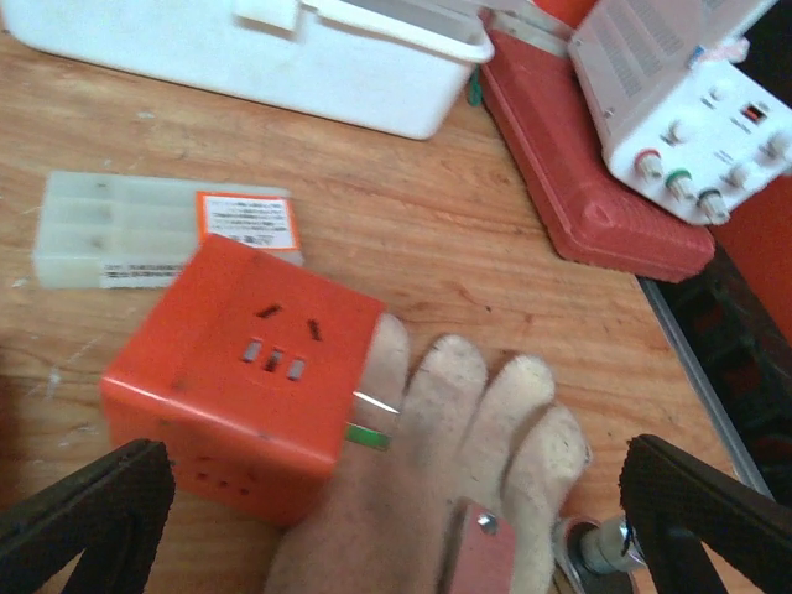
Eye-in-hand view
Along the approach direction, how far must the gripper still advance to reach the orange socket cube?
=> Approximately 0.025 metres.
How far does the camera sit from the white glove?
=> Roughly 0.190 metres.
Is the target, the white glove, left or right of where the fingers are?
=> Looks like right.
